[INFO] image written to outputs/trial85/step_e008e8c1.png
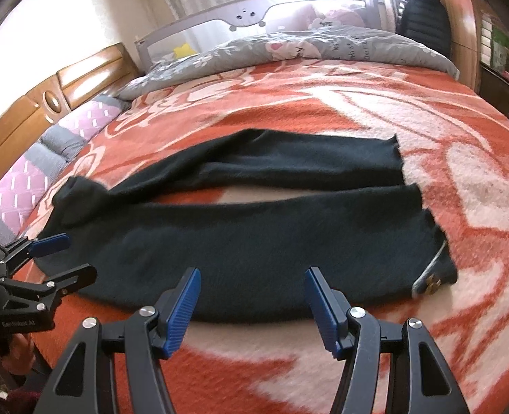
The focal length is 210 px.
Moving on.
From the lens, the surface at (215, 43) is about 1.225 meters away.
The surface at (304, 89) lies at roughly 0.447 meters from the camera.
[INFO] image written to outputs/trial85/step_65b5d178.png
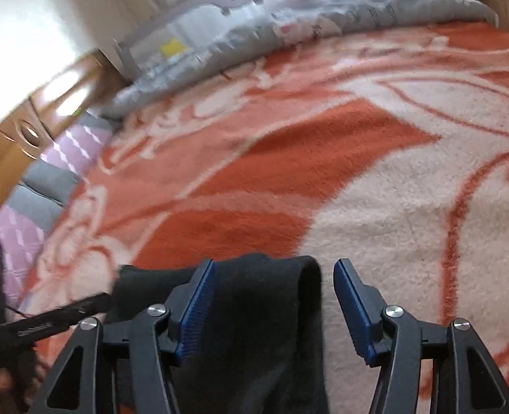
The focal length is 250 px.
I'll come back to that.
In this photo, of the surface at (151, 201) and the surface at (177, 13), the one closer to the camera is the surface at (151, 201).
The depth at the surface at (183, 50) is 1.363 meters.
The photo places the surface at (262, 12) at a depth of 1.122 meters.
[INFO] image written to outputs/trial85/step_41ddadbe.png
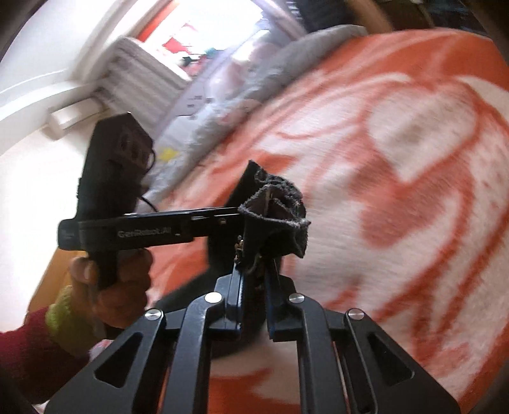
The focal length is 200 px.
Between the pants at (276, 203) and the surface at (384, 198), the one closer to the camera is the pants at (276, 203).
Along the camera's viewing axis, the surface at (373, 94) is 0.258 meters out.
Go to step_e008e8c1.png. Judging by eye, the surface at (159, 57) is 1.334 meters from the camera.
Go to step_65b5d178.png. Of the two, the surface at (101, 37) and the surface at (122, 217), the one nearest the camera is the surface at (122, 217).
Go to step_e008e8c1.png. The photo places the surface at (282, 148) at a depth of 0.260 meters.
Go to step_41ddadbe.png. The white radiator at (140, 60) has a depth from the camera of 1.509 meters.
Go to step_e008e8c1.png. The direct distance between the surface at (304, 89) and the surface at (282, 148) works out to 0.296 meters.
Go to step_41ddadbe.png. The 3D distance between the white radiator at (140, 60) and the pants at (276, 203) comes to 2.605 meters.
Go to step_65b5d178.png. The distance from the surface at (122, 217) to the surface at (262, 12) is 1.372 meters.
